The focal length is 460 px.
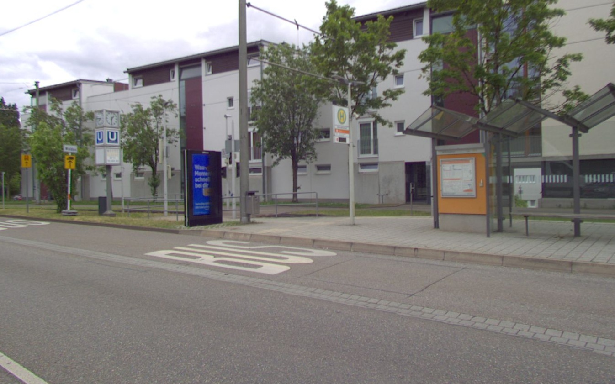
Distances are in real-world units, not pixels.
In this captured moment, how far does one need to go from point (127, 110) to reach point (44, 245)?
28692mm

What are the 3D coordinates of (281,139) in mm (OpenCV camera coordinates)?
(-1547, -3007, 26651)

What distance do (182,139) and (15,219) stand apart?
544 inches

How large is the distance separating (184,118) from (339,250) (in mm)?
28298

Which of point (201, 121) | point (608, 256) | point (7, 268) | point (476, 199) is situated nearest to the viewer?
point (608, 256)

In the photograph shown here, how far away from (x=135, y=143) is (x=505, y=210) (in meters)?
28.5

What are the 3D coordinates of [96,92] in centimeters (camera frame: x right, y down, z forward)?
(-2015, -922, 4221)

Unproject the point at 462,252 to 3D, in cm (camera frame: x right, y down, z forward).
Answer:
(273, 105, 827)

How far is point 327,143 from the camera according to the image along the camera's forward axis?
1166 inches

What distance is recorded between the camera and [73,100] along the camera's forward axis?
41831 mm

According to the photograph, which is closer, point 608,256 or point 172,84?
point 608,256

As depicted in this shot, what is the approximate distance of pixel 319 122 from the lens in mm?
29796

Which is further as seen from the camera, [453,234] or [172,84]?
[172,84]

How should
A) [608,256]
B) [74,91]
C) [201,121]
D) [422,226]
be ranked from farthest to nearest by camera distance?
[74,91], [201,121], [422,226], [608,256]

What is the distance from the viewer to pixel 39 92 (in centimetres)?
4373

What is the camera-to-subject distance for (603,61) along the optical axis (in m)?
21.3

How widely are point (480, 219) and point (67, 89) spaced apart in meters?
42.6

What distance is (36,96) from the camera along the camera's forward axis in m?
44.1

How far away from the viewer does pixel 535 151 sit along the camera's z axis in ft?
75.9

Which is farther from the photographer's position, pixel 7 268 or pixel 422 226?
pixel 422 226

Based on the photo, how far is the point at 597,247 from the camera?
8304 millimetres

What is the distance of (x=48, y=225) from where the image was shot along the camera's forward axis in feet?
59.3

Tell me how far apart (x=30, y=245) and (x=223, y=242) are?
229 inches
